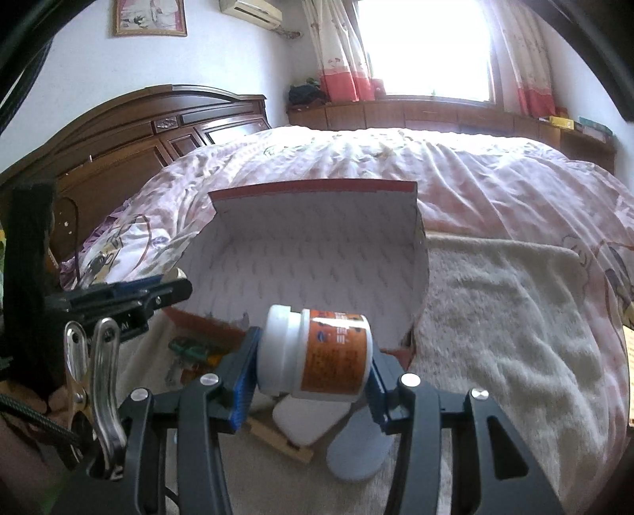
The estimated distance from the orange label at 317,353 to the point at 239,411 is 3.4 centimetres.
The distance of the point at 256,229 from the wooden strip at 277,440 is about 26.4 centimetres.
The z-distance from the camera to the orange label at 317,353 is 8.4 centimetres.
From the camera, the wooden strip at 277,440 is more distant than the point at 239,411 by 8.2 centimetres.
